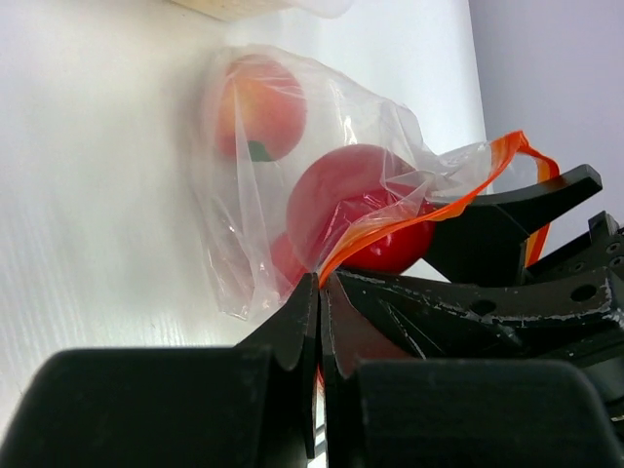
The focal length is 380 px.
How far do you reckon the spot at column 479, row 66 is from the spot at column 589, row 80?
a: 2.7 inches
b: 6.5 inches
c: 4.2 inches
b: 6.5 inches
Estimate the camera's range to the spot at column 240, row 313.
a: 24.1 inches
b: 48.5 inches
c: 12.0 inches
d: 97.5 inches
c: 12.0 inches
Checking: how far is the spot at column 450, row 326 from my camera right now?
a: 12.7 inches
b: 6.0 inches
b: 6.0 inches
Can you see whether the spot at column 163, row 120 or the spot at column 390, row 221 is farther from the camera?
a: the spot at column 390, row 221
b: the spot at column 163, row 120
b: the spot at column 163, row 120
